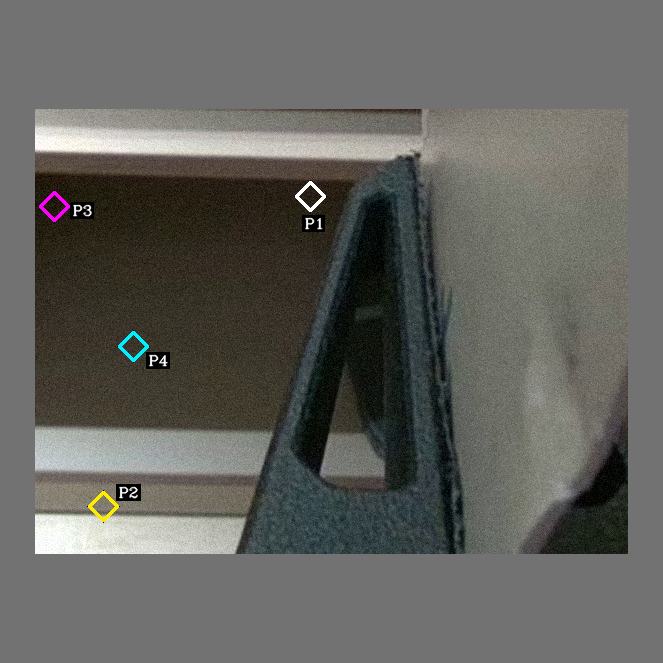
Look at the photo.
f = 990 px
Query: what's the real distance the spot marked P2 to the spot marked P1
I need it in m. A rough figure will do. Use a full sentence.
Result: The real-world distance between the spot marked P2 and the spot marked P1 is approximately 0.42 m.
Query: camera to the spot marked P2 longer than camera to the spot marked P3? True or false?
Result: False
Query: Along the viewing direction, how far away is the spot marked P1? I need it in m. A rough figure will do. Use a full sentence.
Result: The spot marked P1 is at a depth of 1.14 m.
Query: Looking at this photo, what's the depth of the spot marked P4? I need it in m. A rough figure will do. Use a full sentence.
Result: Looking through the camera, the spot marked P4 is about 1.00 m away.
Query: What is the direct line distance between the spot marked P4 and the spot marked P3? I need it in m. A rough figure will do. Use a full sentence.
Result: The distance separating the spot marked P4 and the spot marked P3 is roughly 0.24 m.
